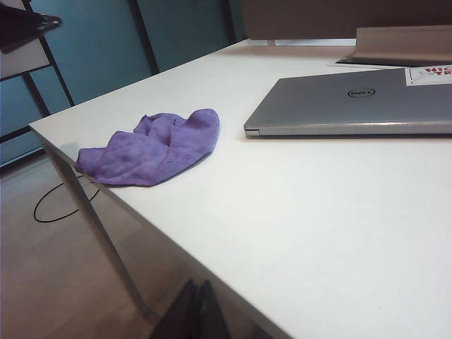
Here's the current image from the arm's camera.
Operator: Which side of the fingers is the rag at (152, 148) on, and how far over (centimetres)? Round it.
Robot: 11 cm to the left
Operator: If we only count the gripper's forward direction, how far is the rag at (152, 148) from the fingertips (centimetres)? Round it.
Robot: approximately 36 cm
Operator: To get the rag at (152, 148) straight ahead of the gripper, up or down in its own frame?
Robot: down
